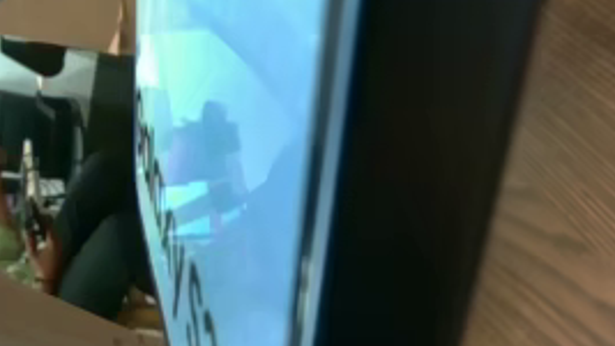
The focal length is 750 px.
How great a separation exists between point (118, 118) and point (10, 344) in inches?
129.10

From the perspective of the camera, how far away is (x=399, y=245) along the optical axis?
0.135 feet

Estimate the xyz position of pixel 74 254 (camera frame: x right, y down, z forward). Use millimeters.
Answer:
(-595, 209, 1854)

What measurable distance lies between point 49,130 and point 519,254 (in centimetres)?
324.4

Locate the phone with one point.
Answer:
(247, 114)

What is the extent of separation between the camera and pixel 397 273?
4.2 centimetres

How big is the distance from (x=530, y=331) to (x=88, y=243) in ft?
4.971

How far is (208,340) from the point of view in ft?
0.240

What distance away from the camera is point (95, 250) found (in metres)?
1.702

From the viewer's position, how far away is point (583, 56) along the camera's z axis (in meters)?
0.394

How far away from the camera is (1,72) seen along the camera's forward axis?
11.074 ft

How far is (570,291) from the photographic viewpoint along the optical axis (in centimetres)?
38.4

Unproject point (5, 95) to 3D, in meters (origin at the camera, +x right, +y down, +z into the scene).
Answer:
(-1.408, -0.359, 3.395)

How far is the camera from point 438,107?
0.128 feet
